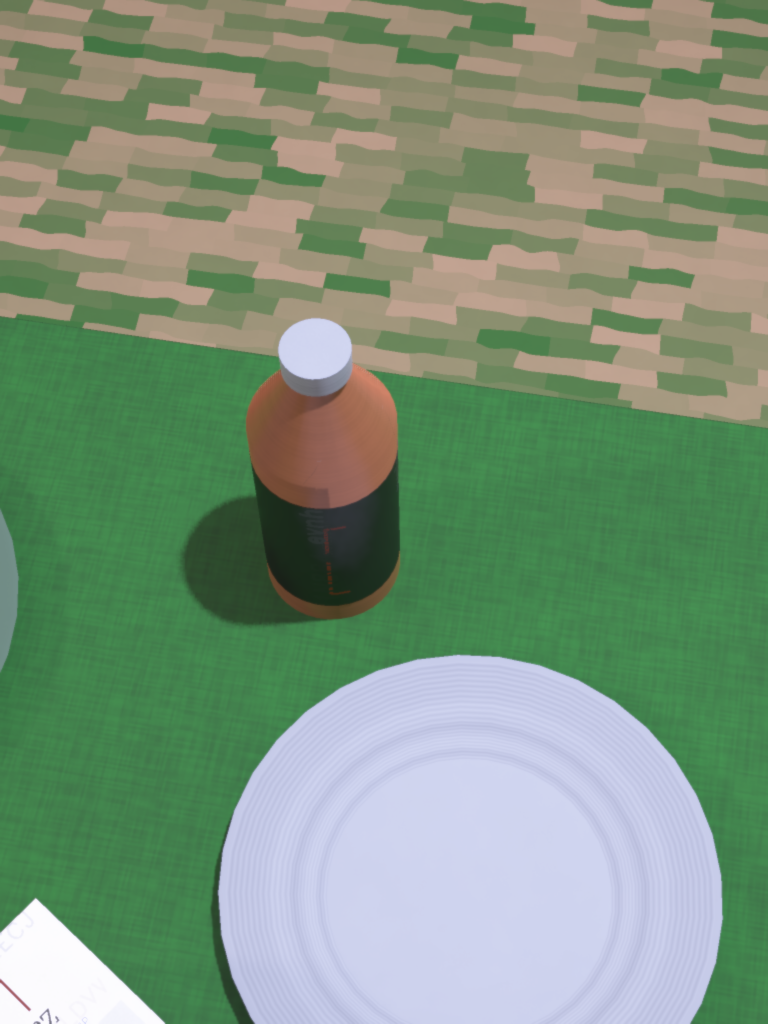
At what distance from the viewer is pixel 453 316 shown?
83.33 inches

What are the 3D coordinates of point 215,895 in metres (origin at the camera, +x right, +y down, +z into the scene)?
(-0.076, 0.174, 0.838)

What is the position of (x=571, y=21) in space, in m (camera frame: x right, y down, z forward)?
(0.237, -0.619, 2.332)

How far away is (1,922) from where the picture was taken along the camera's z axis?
83.4cm

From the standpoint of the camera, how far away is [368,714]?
2.840 ft

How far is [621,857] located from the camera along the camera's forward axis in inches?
32.94

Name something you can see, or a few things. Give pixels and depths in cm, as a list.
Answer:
- bottle (326, 475): 78.7 cm

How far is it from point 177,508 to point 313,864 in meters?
0.203

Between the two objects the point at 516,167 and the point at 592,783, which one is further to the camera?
the point at 516,167

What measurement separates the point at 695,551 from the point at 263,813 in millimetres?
253

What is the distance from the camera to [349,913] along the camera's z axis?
32.63 inches

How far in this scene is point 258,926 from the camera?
818mm

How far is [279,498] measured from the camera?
0.811 meters

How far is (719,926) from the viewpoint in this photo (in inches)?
31.93

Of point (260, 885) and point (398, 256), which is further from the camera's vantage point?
point (398, 256)

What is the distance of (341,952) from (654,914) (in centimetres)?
14.0

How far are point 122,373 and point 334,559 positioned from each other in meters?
0.196

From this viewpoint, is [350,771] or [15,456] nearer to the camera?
[350,771]
